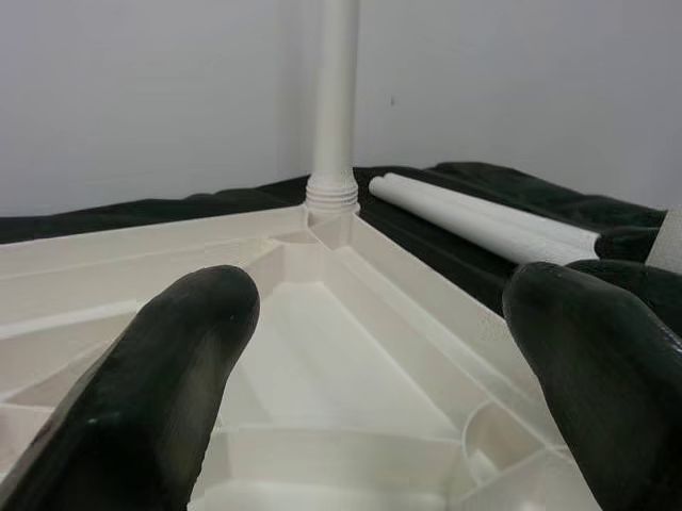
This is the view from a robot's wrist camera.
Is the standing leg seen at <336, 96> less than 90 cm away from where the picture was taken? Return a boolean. True
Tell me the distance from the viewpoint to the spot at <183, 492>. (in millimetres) Roughly 67 mm.
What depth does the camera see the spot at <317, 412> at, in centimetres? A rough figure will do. Roughly 25 cm.
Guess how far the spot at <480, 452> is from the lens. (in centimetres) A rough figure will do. Roughly 22 cm.
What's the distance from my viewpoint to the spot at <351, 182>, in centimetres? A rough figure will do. Roughly 42 cm.
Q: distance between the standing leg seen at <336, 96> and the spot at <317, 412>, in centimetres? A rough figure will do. Roughly 27 cm.
